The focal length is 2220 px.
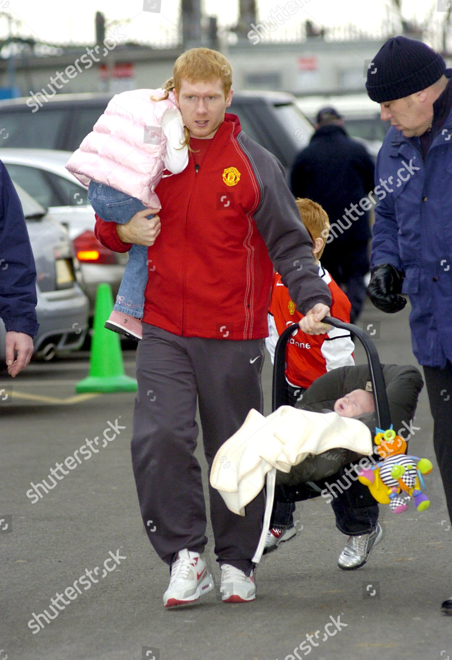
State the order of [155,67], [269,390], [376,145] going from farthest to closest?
[155,67]
[376,145]
[269,390]

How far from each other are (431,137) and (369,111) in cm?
3451

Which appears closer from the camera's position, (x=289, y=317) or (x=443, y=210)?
(x=443, y=210)

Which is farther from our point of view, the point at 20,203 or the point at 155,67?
the point at 155,67

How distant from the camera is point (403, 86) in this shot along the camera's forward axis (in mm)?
7379

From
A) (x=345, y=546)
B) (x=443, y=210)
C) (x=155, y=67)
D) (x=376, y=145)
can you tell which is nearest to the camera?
(x=443, y=210)

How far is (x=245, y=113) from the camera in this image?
2383 centimetres

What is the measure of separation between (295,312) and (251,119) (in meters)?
14.7

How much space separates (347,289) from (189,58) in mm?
13472

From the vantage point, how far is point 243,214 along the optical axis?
311 inches

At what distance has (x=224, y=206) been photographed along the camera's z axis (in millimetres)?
7840

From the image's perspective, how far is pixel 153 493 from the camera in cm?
800

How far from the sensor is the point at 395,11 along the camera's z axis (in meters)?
68.7

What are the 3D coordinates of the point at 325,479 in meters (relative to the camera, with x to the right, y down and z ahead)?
(0.35, 0.53, 7.79)

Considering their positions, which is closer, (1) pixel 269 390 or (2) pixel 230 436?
(2) pixel 230 436

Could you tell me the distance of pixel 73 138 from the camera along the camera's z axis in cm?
2431

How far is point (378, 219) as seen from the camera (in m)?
8.36

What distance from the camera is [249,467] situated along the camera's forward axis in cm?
729

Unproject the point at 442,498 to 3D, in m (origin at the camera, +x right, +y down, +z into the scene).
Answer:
(1.06, 0.83, 10.84)

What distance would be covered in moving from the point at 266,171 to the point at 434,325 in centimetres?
84

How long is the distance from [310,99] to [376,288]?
160ft

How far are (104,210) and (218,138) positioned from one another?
0.49 metres

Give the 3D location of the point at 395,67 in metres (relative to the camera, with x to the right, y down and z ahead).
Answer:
(0.56, -0.87, 7.39)
